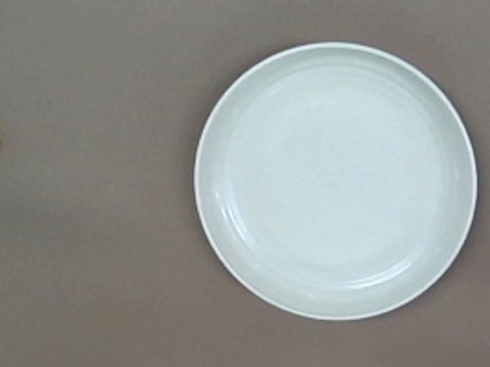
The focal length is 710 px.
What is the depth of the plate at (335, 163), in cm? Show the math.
True span ≈ 19.8 cm
Edges: (194, 180), (476, 180)
Apparent span = 476 - 194 = 282 px
Distance from the camera = focal length · true span / apparent span = 710 · 19.8 / 282 = 49.9 cm
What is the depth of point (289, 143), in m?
0.508
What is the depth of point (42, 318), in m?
0.573
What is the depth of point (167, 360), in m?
0.578
